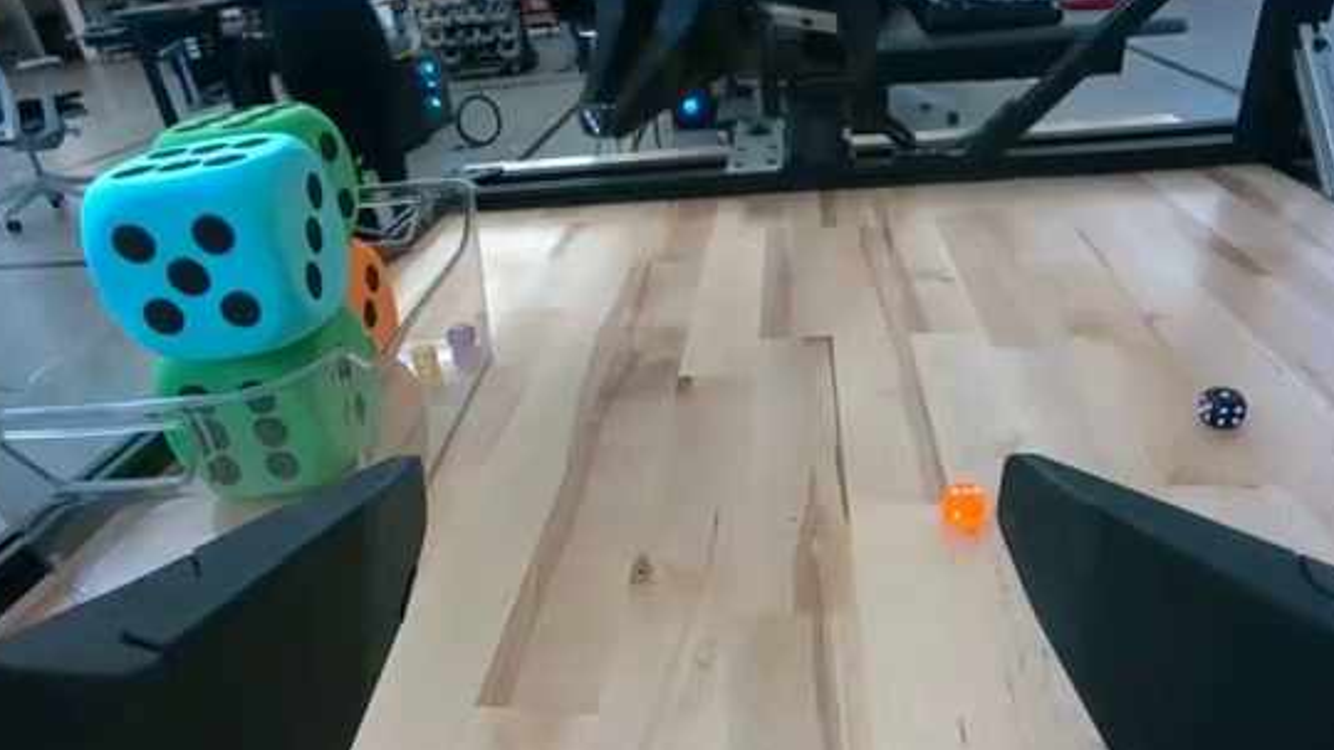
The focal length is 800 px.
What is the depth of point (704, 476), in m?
0.375
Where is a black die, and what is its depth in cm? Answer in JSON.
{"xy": [1223, 407], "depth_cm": 35.8}
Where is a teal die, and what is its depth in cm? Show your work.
Pixel: (211, 221)
Opposite edges: (201, 147), (231, 358)
Size in pixels = sqrt((231 - 201)**2 + (358 - 147)**2) = 213 px
Actual size ~ 8.8 cm
Distance from the camera = focal length * actual size / size in pixels = 800 * 8.8 / 213 = 33.1 cm
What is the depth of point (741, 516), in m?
0.347
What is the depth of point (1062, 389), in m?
0.403
